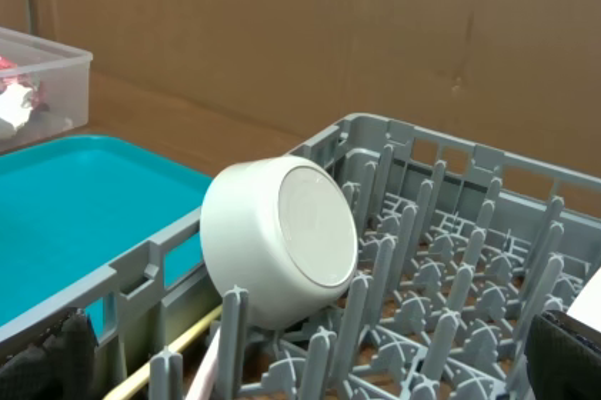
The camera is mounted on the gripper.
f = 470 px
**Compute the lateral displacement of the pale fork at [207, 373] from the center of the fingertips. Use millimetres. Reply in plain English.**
59mm to the left or so.

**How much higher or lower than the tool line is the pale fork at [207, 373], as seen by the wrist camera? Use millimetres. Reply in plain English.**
That's 146mm down, gripper frame.

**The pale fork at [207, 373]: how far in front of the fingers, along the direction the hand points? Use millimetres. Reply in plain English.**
About 117mm along the axis.

